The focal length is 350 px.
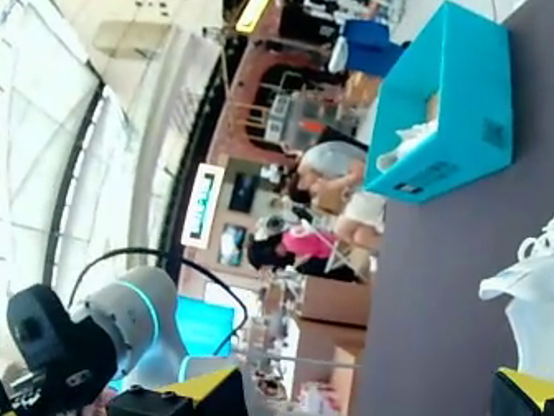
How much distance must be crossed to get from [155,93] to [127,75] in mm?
807

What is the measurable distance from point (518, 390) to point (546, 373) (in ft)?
0.831

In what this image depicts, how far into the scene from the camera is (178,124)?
7195 millimetres

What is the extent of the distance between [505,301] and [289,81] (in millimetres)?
7437

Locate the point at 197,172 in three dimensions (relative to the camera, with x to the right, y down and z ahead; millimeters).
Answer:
(-1716, -760, 7240)

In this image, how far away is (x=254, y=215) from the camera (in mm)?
7112

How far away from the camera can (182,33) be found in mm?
6341

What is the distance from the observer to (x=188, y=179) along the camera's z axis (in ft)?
23.855

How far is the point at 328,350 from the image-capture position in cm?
263.9

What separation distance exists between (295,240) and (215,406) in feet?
11.657

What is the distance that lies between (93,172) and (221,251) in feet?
10.170

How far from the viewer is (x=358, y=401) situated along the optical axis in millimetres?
897

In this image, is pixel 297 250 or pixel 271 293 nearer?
pixel 297 250

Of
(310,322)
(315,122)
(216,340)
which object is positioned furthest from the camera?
(315,122)

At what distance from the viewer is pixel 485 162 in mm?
468

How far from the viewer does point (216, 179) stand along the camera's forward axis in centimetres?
728.3

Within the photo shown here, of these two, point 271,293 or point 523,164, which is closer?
point 523,164

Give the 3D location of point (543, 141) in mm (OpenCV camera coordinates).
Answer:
(358, -106, 372)

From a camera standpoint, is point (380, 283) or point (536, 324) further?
point (380, 283)

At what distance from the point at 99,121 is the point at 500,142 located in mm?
7135

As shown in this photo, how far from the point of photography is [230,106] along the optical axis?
7432mm

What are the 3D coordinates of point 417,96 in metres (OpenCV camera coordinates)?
(0.350, -0.300, 0.821)

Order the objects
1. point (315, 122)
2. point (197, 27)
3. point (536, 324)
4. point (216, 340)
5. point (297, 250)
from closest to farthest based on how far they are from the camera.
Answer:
point (536, 324), point (216, 340), point (297, 250), point (315, 122), point (197, 27)
